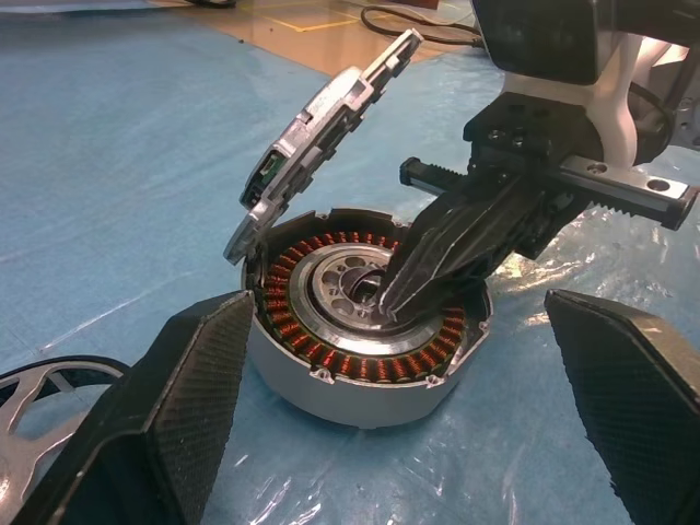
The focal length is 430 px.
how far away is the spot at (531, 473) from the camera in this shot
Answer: 15.2 cm.
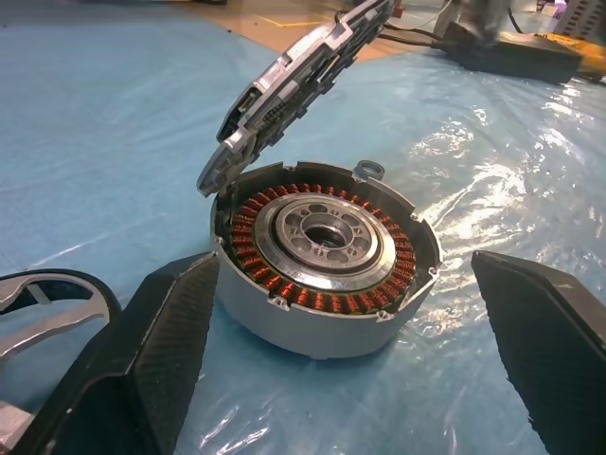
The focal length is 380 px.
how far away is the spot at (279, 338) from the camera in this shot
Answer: 12.9 cm.
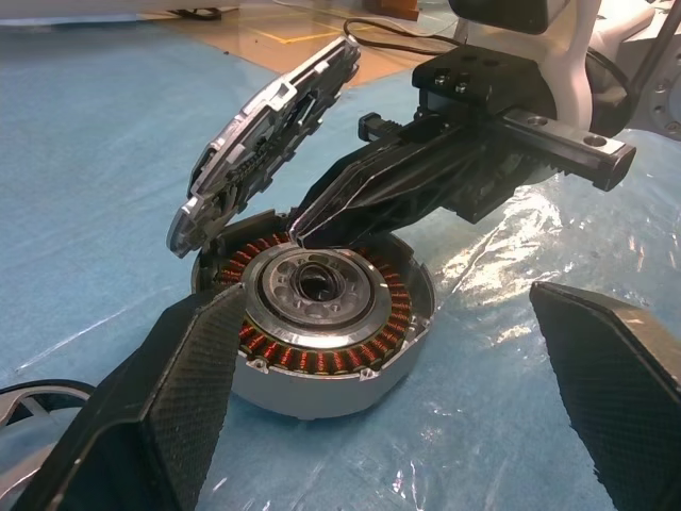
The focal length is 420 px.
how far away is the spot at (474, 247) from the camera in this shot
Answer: 25.8 cm.
